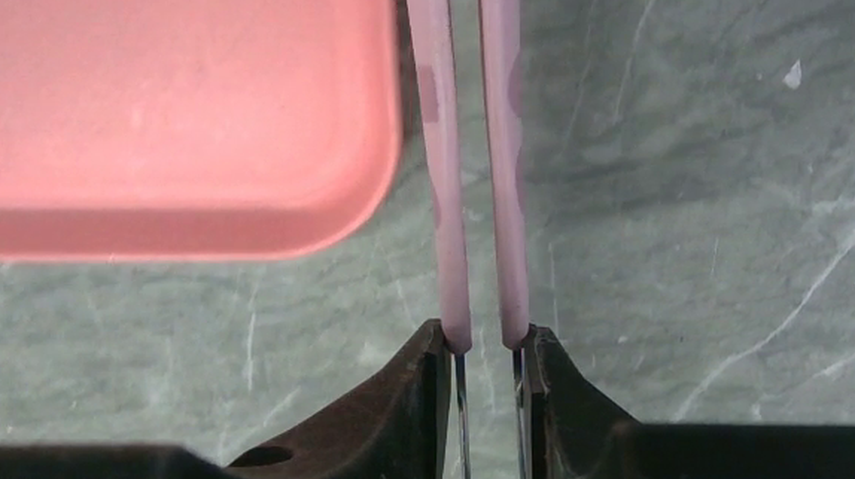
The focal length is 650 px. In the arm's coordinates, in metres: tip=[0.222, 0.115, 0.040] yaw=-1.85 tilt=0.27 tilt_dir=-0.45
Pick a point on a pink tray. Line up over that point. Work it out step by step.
Pink tray: at (139, 88)
Going straight down, the gripper lands at: (490, 256)
Error right in the picture ≈ -0.077 m
Error up in the picture ≈ 0.050 m
Picture right, in the arm's axes = (cos(yaw), sin(yaw)) = (cos(-1.85), sin(-1.85)) = (-0.276, -0.961)
Picture up, in the arm's axes = (-sin(yaw), cos(yaw)) = (0.961, -0.276)
Move = error right × picture right + error up × picture up = -0.077 × (-0.276, -0.961) + 0.050 × (0.961, -0.276) = (0.069, 0.060) m
New position = tip + move = (0.222, 0.115) + (0.069, 0.060) = (0.291, 0.175) m
Distance to move = √(0.069² + 0.060²) = 0.091 m
Lined up before the move (within 0.02 m)? 0.091 ≥ 0.02, so no
